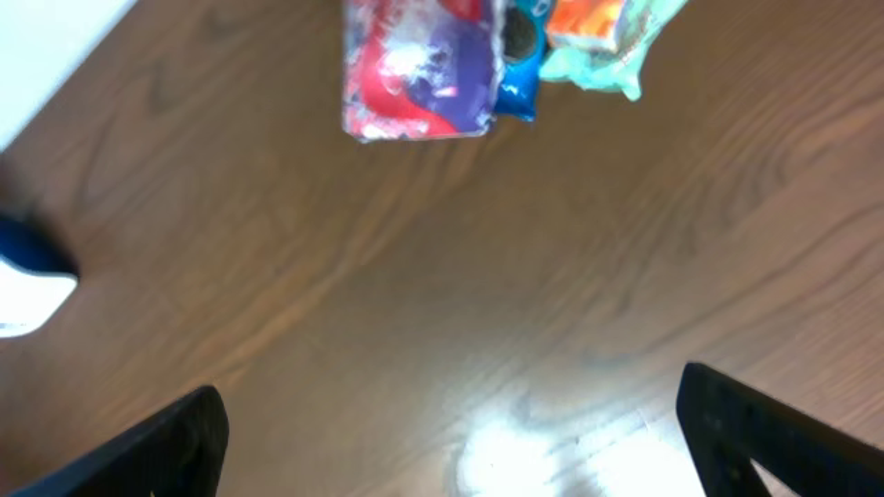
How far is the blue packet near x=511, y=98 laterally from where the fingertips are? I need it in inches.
right: 2.3

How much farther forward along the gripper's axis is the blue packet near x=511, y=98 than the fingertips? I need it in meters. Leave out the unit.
0.307

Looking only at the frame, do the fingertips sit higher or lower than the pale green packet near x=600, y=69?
lower

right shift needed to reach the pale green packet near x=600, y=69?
yes

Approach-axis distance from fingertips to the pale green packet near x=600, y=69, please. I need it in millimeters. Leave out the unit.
302

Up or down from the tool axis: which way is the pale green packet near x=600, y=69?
up

